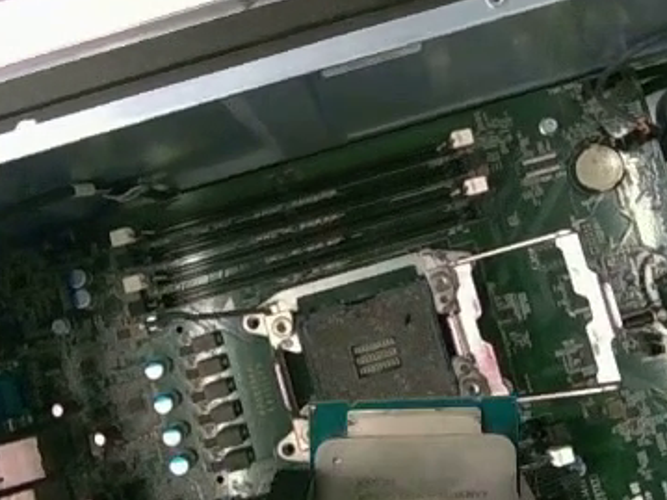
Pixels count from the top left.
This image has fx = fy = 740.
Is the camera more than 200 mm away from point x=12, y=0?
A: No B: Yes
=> B
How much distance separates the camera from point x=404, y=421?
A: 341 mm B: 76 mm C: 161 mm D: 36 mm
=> C
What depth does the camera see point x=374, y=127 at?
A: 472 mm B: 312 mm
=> B
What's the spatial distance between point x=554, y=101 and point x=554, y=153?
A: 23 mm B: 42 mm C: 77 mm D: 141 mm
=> A
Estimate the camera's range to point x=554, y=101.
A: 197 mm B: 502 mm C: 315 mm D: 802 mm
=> C
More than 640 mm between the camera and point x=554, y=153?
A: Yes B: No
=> B
